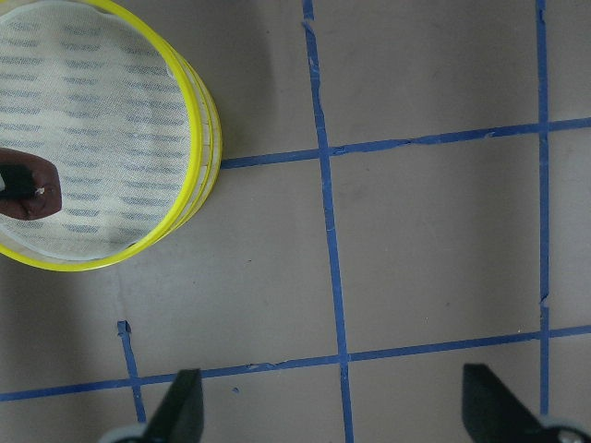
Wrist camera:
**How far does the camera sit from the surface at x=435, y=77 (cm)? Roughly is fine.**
44 centimeters

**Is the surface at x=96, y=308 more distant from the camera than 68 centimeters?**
no

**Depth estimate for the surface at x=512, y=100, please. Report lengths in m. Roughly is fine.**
0.45 meters

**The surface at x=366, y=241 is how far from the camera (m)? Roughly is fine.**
0.48 meters

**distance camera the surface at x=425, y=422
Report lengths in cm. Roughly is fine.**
52 centimeters

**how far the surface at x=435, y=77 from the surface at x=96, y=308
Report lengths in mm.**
447 millimeters

